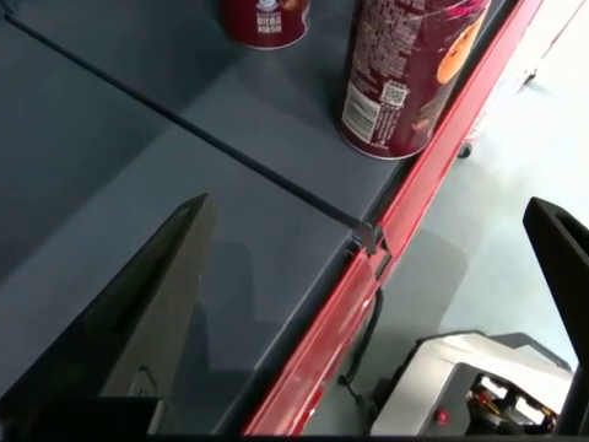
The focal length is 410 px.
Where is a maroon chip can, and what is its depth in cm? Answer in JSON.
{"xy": [411, 44], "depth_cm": 18.4}
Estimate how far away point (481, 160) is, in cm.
141.7
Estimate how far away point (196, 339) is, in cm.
20.4
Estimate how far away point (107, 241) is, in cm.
22.2
